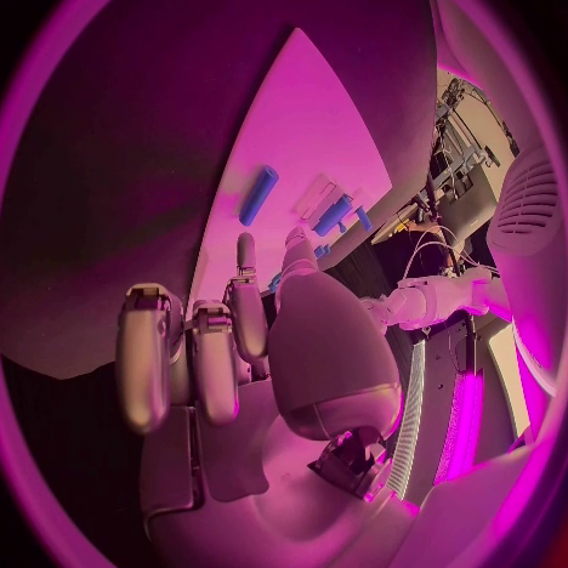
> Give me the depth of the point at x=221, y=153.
Around 3.7 in
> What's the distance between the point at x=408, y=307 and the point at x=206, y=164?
Around 17.3 in
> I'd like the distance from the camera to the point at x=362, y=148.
Around 6.1 in
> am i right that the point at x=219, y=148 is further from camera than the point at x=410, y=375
Nope
